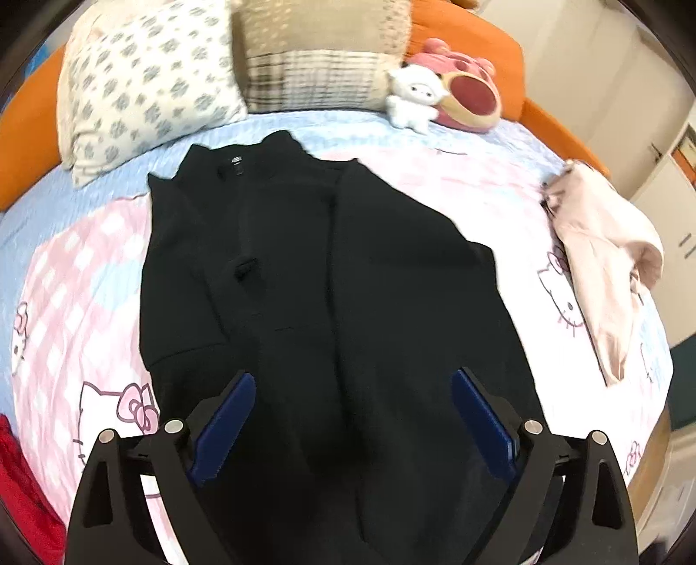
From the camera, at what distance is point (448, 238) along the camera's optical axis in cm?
27.0

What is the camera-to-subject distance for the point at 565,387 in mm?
253

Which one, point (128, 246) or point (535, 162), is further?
point (535, 162)

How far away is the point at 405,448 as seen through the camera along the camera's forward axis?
0.176 meters

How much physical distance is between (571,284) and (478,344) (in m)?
0.295

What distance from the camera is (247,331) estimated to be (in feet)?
0.631

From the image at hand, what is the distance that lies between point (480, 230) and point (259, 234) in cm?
29.5

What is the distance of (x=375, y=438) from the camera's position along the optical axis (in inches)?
6.90

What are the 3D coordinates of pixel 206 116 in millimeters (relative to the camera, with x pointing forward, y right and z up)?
(355, -270, 337)

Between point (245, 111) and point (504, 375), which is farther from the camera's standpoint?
point (245, 111)

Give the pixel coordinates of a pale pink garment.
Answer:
(609, 261)

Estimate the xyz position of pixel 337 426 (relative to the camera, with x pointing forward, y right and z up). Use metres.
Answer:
(0.175, -0.011, -0.090)

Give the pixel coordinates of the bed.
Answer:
[65, 270]

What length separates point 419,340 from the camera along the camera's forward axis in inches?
8.57

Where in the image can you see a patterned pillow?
(144, 87)

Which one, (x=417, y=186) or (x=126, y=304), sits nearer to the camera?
(x=126, y=304)

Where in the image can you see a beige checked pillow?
(322, 57)

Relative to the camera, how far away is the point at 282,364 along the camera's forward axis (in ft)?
0.612

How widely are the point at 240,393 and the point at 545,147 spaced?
1119 mm

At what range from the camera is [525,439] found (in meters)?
0.063

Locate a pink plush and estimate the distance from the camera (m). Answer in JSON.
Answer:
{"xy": [466, 87], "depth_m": 0.452}

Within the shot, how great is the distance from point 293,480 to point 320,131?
49.6cm

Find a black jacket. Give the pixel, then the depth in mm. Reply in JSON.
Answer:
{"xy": [305, 270], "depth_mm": 231}
